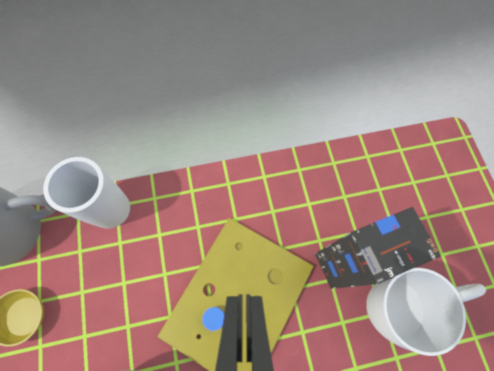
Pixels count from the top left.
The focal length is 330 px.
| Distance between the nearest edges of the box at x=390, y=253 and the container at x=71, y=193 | 8.7 inches |
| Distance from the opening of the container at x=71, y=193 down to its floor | 3.5 inches |
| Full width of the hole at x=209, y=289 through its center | 0.5 inches |
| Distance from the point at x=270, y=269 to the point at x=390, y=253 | 5.9 inches |
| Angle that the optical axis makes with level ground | 71° |
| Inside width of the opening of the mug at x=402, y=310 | 2.8 inches |
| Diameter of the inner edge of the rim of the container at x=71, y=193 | 1.8 inches |
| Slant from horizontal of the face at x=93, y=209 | 89° |
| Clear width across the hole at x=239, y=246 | 0.4 inches |
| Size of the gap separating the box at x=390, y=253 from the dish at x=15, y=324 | 11.7 inches |
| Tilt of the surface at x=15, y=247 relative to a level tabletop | 87° |
